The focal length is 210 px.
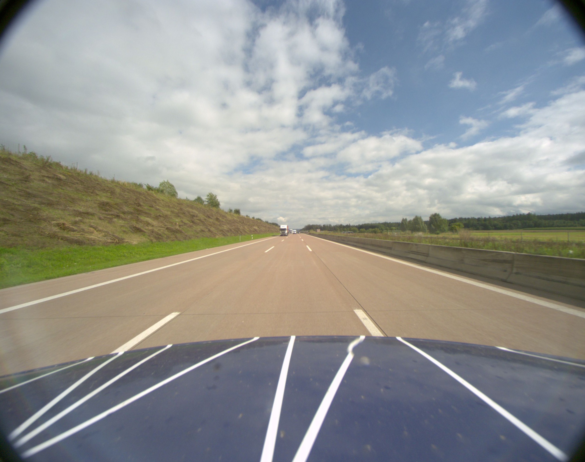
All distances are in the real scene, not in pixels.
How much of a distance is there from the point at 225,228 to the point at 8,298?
4265cm

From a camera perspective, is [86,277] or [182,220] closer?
[86,277]

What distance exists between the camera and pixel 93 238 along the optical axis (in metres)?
15.2

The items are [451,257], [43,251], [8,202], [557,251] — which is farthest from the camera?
[8,202]

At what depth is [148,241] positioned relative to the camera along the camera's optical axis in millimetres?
19694

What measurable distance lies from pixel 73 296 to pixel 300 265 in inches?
307

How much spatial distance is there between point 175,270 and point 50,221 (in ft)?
40.9

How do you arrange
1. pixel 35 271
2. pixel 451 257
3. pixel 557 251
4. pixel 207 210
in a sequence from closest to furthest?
pixel 557 251 < pixel 451 257 < pixel 35 271 < pixel 207 210

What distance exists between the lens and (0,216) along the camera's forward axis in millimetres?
11918

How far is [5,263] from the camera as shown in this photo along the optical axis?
372 inches

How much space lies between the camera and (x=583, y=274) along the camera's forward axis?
13.8 feet

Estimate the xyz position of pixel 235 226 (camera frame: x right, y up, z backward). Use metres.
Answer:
(-16.90, 2.10, -59.85)

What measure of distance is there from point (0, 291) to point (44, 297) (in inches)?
81.8

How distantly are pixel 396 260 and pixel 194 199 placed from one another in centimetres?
6668

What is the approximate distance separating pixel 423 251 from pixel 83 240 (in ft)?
70.2

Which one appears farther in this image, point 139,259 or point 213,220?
point 213,220

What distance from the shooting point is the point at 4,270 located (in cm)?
909

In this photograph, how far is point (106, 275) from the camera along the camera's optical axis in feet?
29.2

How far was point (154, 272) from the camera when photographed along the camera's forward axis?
9.44 metres

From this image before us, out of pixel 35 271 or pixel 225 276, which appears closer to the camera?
pixel 225 276

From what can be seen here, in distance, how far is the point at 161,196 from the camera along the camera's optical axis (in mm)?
39718

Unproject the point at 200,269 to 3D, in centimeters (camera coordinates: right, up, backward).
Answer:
(-440, -170, -969)

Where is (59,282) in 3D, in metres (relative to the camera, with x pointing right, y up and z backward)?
(-8.81, -1.85, -7.72)
